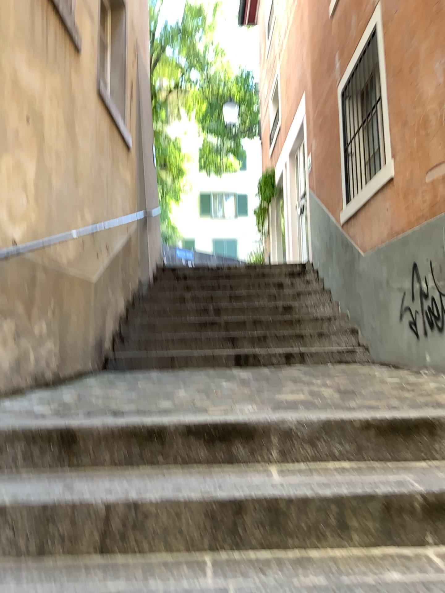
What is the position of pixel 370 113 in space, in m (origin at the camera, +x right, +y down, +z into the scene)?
(1.33, -1.64, 4.48)

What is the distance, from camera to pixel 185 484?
1.50 metres

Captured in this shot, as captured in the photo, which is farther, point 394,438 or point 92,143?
point 92,143

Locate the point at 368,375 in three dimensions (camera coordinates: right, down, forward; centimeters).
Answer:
(83, 46, 283)

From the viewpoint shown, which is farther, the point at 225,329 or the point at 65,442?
the point at 225,329

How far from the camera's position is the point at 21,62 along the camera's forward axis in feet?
9.30

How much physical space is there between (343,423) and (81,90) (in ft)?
11.4

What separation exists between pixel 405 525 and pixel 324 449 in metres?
0.37

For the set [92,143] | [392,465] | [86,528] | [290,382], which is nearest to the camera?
[86,528]

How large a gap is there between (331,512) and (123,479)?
2.08 feet

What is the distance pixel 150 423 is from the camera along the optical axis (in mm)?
1709

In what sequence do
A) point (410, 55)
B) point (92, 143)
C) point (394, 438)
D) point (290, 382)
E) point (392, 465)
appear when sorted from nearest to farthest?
point (392, 465), point (394, 438), point (290, 382), point (410, 55), point (92, 143)

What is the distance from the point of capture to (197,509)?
1377 mm

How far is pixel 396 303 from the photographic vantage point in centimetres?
360

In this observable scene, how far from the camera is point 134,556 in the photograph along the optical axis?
4.45 feet

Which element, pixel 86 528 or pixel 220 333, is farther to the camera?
pixel 220 333

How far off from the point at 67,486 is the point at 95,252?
2961 millimetres

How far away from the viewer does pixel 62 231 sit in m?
3.39

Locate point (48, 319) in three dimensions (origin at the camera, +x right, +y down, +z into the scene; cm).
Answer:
(-107, 15, 304)

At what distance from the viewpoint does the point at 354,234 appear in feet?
15.9

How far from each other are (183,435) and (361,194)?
11.5 feet

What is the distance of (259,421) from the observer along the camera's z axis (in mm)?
1721

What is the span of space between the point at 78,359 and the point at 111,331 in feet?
3.73
